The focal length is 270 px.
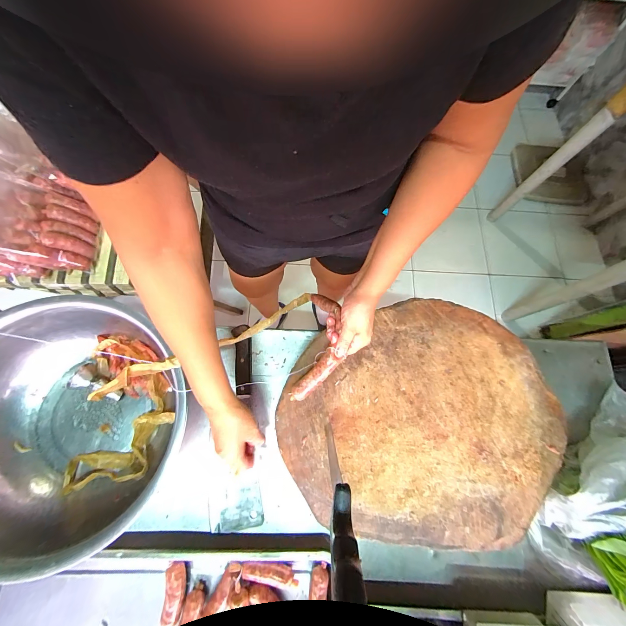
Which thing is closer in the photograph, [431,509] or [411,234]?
[411,234]

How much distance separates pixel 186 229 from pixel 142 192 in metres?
0.075

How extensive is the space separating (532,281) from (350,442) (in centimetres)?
137.6

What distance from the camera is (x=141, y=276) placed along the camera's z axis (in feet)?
1.030

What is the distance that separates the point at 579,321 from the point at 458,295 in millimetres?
460

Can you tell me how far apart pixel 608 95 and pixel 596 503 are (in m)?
1.913

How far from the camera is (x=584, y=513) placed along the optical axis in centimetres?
38.4

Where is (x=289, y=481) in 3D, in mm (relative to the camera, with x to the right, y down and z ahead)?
(-44, 318, 515)

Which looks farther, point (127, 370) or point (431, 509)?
point (127, 370)

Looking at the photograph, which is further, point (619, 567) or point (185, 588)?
point (185, 588)

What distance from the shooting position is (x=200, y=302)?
0.368m

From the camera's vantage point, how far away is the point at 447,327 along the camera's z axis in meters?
0.492

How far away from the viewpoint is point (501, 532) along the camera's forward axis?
41.4 cm

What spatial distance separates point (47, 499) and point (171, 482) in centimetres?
18.8

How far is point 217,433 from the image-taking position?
1.302 ft

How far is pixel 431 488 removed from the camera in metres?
0.428

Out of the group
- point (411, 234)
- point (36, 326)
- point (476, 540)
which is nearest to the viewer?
point (411, 234)

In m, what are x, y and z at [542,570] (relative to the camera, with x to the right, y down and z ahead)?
(0.398, 0.447, 0.473)

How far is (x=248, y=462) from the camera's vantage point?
1.401ft

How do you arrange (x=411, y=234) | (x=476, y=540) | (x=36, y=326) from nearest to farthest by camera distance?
(x=411, y=234) → (x=476, y=540) → (x=36, y=326)

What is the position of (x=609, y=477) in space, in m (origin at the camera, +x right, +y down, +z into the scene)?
(0.420, 0.233, 0.386)

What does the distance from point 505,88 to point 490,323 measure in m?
0.362

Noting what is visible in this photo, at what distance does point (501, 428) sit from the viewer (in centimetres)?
45.3
